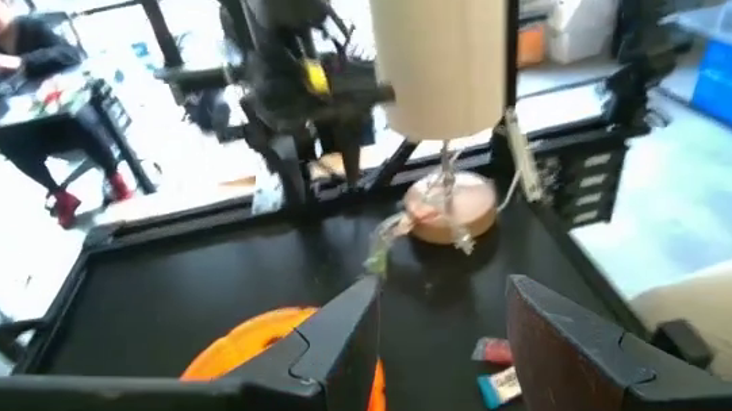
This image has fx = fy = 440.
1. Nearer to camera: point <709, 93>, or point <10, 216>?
Point <709, 93>
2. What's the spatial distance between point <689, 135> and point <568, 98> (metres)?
Approx. 0.72 meters
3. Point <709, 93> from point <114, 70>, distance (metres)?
Approx. 2.98 meters
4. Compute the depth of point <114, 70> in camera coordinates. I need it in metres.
Approx. 2.09 meters
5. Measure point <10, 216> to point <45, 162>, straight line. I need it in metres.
Approx. 0.58 meters
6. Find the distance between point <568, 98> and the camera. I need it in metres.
Approx. 2.69 meters
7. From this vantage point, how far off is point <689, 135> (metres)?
Approx. 2.19 meters
